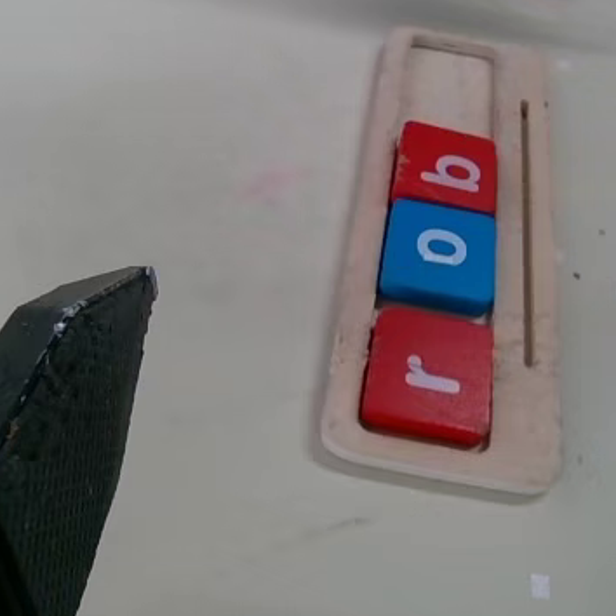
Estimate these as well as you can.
Placing a thin print of this photo face down on a lightbox and looking down through the paper, which side would the wooden tray at (441, 80) appear on: right or left?
Left
Is the arm less likely to bump nearby things while moving the blue block at (441, 247) than while moving the wooden tray at (441, 80)?
Yes
